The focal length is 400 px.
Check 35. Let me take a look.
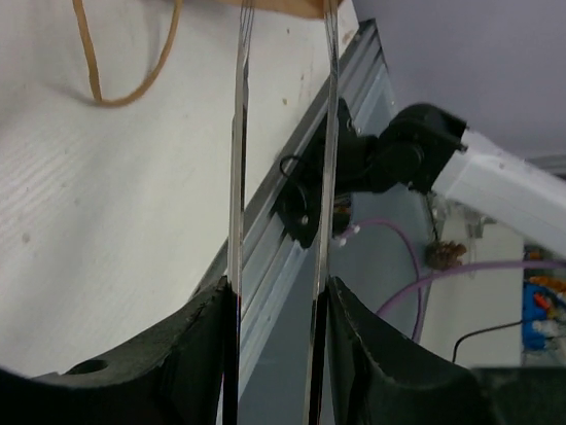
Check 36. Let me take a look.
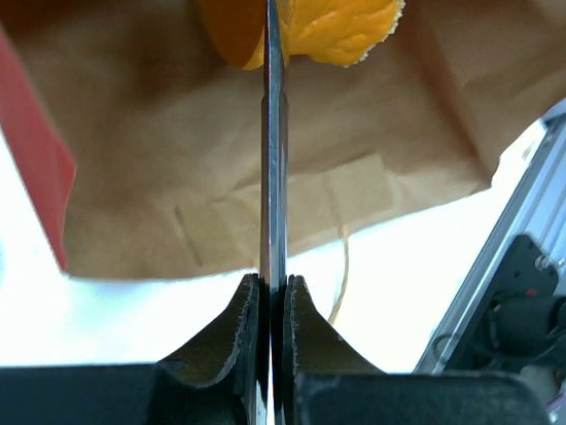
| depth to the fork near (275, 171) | 127 mm |
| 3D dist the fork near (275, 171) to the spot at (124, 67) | 191 mm |
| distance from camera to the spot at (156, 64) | 274 mm |
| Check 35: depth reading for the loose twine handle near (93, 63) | 237 mm |
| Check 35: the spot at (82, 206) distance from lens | 235 mm |
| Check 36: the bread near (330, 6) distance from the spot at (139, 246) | 149 mm |
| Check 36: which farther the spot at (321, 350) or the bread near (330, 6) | The bread near (330, 6) |
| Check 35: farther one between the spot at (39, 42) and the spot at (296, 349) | The spot at (296, 349) |
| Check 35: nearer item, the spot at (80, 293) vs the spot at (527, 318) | The spot at (80, 293) |
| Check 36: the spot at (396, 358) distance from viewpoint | 327 mm |
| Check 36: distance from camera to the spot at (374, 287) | 331 mm |
